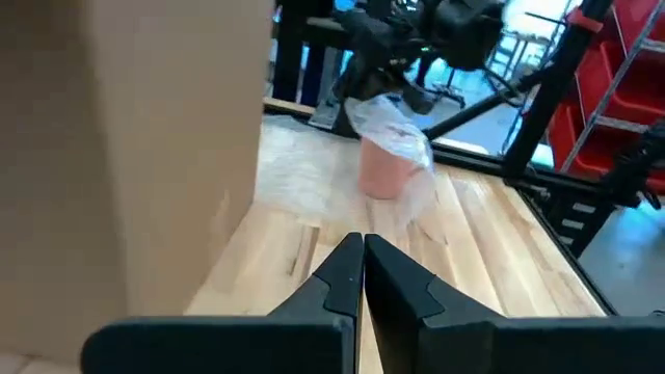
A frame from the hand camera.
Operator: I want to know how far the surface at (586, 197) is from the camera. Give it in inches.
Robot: roughly 27.6 in
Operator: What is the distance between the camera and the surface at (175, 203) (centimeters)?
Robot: roughly 21.1 cm
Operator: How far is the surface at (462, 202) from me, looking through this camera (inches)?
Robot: roughly 22.7 in
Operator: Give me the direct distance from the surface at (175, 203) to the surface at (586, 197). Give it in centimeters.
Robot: roughly 79.9 cm
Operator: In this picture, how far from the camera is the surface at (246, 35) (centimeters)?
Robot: roughly 27.3 cm
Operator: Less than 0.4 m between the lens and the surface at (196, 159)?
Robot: yes
